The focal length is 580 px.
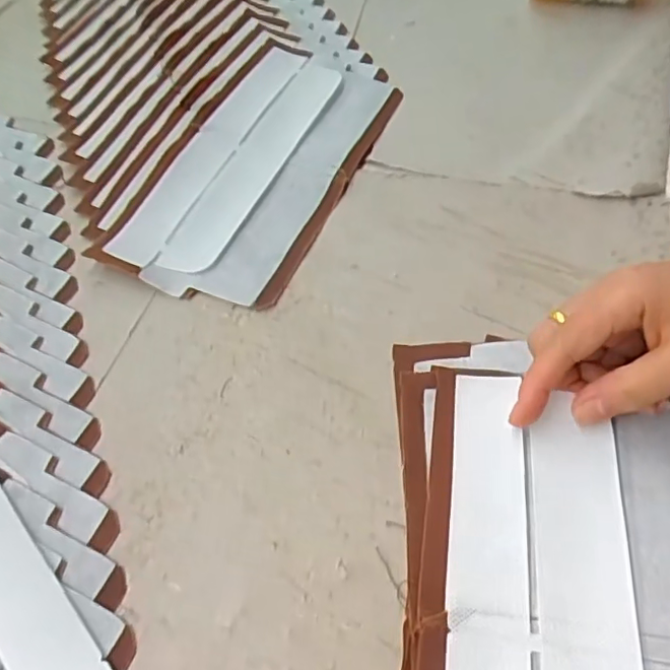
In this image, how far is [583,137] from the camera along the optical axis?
1.297ft

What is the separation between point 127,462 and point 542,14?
1.599ft

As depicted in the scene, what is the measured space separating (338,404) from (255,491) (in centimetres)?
6.1

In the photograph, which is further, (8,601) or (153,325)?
(153,325)

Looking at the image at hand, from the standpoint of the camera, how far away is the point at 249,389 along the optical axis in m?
0.310

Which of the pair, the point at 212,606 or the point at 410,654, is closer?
the point at 410,654

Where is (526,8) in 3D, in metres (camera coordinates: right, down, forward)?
(0.165, -0.282, 0.505)

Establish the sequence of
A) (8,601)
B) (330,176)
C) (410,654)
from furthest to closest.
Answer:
(330,176) → (8,601) → (410,654)

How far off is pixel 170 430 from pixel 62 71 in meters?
0.349

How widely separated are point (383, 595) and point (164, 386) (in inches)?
6.12

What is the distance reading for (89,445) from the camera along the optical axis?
0.298 meters

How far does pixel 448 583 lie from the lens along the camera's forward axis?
23.4 cm

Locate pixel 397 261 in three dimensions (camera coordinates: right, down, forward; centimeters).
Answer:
(3.7, -4.4, 35.0)

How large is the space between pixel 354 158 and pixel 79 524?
0.925 ft

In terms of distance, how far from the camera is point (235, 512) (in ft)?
0.894

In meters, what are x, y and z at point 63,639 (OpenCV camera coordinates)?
(-0.112, 0.125, 0.241)

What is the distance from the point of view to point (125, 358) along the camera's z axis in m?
0.328

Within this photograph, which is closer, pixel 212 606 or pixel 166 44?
pixel 212 606

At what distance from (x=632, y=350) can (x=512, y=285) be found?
0.252ft

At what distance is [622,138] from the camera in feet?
1.268

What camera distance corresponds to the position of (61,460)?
0.954ft

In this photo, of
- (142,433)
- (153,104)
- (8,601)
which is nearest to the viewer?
(8,601)

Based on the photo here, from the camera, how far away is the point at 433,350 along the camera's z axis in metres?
0.312
